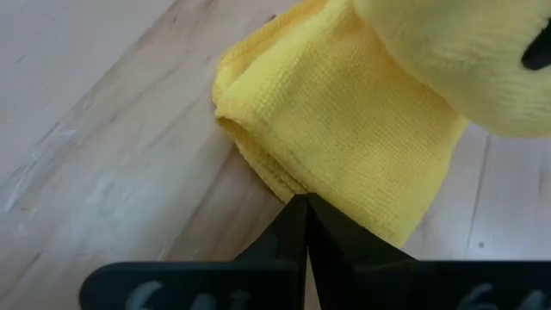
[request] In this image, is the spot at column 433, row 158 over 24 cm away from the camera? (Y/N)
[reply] N
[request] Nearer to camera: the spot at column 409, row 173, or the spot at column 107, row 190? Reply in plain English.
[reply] That's the spot at column 107, row 190.
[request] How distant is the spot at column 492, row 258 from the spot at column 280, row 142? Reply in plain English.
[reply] It's about 12.5 cm.
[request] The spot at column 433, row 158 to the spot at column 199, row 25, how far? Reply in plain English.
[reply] Looks like 11.8 cm.
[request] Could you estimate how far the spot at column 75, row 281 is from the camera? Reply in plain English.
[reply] I'd say 8.4 cm.
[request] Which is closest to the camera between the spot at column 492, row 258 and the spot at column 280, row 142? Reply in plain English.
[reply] I'd say the spot at column 280, row 142.
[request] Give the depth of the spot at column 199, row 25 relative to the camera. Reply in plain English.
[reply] The depth is 12.1 cm.
